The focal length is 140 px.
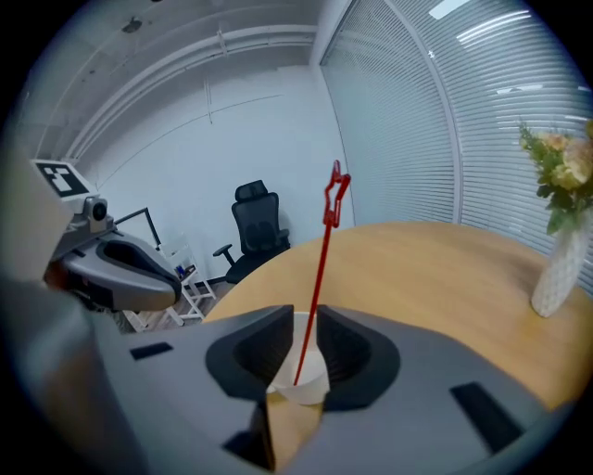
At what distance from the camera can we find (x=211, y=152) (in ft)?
4.422

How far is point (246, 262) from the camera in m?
1.245

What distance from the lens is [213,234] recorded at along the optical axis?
1.622 metres

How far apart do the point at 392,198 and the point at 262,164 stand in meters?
1.371

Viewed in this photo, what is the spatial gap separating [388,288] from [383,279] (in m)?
0.029

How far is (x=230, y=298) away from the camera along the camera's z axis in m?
0.342

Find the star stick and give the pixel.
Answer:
(318, 279)

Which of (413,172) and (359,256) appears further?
(413,172)

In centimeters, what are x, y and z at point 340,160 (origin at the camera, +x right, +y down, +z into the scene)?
(49.8, -88.5, 151.6)

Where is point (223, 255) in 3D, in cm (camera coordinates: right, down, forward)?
(-99.6, 27.0, 172.0)

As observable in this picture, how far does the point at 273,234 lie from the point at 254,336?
4.493 feet

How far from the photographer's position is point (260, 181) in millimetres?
1379

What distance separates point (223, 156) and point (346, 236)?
163.9 cm

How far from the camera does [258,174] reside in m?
1.516

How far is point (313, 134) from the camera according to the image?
4.768 feet

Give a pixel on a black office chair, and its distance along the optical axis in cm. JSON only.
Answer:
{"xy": [258, 227], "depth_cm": 141.4}

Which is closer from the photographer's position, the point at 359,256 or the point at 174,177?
the point at 359,256

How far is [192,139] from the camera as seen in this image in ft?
4.102
